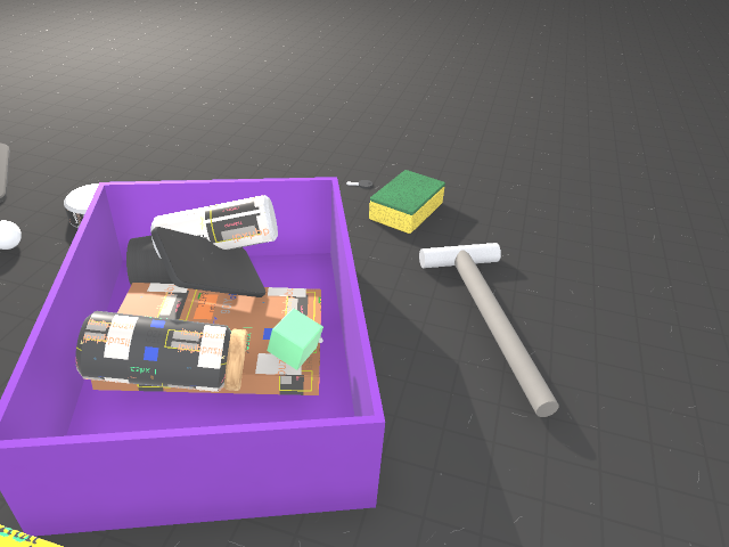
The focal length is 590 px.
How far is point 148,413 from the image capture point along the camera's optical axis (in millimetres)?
602

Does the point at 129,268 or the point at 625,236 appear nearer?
the point at 129,268

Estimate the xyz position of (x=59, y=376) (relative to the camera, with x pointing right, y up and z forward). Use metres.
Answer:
(-0.294, -0.099, 0.564)

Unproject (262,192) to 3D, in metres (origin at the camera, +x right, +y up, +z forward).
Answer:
(-0.133, 0.106, 0.767)

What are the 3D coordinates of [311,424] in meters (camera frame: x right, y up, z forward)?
(-0.041, -0.117, 0.458)

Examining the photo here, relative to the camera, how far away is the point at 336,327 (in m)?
0.718

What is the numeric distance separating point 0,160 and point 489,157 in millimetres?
864

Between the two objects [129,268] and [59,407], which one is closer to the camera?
[59,407]

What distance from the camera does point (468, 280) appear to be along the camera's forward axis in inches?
30.67

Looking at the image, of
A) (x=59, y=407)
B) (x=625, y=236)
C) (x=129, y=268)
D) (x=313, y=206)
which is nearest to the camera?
(x=59, y=407)

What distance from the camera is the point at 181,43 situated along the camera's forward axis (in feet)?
5.178

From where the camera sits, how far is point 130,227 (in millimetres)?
773

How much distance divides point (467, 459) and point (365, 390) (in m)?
0.142

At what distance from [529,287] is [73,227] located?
66.1cm

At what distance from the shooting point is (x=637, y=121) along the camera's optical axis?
4.228 ft

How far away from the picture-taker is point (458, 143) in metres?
1.160

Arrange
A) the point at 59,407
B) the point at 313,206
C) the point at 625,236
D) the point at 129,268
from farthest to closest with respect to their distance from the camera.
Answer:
the point at 625,236 > the point at 313,206 > the point at 129,268 > the point at 59,407

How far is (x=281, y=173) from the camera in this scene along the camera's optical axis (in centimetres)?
102.7

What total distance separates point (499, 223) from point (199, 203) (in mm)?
456

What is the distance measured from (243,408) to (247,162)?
0.563 m

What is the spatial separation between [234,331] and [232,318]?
0.106 m

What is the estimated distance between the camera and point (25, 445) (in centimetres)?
42.9
